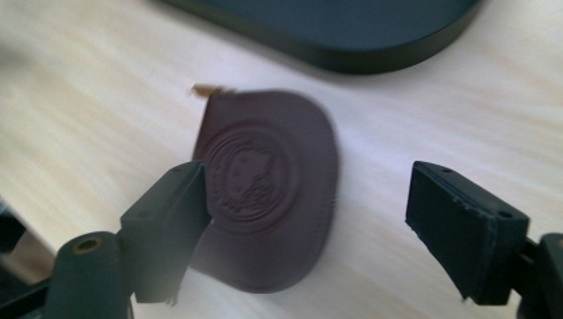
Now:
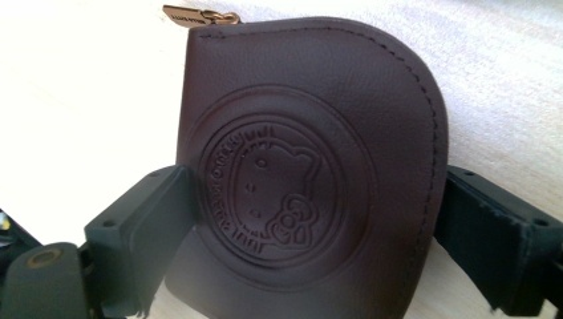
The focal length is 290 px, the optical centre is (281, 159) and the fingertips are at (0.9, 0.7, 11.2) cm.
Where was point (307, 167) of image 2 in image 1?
[268, 160]
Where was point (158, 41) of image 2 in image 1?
[184, 110]
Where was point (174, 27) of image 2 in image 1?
[196, 103]
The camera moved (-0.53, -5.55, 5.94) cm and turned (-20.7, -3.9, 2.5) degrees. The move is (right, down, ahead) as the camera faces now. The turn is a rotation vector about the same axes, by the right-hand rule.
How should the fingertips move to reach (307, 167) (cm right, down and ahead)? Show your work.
In image 1: (268, 160)
Lens distortion: small
Without the rotation = (268, 160) rotated by (20.7, 3.9, -2.5) degrees = (285, 51)
Shift in y = 51 - 167 = -116 px
Pixels from centre = 51 - 159 = -108 px
Depth = (focal length * move down - pixels from centre * move ahead) / shift = (290 * (-5.55) - (-108) * 5.94) / (-116) = (-1609.5 - (-641.52)) / (-116) = -967.98 / (-116) = 8.3 cm
Right of the camera = (x - centre x) * depth / focal length = (307 - 281) * 8.3 / 290 = 0.7 cm
Down from the camera = (y - centre y) * depth / focal length = (167 - 159) * 8.3 / 290 = 0.2 cm
Offset = (right, down, depth) - fingertips = (0.7, 0.2, 8.3) - (0.9, 0.7, 11.2) = (-0.2, -0.5, -2.9) cm
If I closed now, would that point be between the fingertips? maybe
